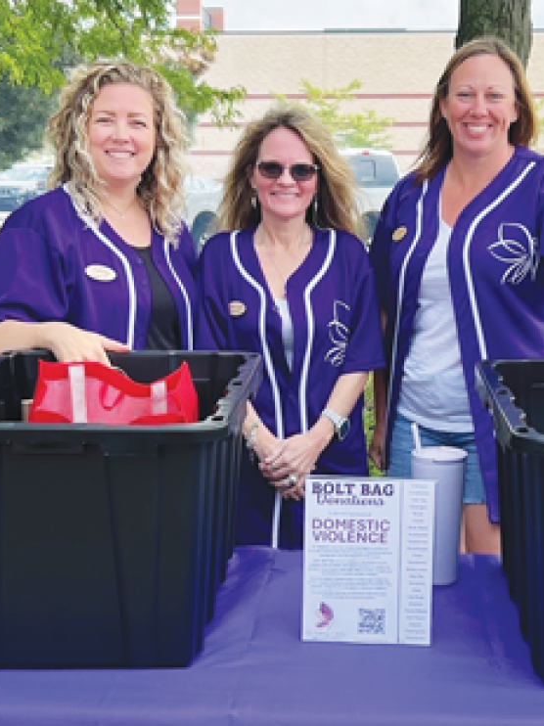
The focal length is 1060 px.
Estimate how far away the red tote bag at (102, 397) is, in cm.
149.0
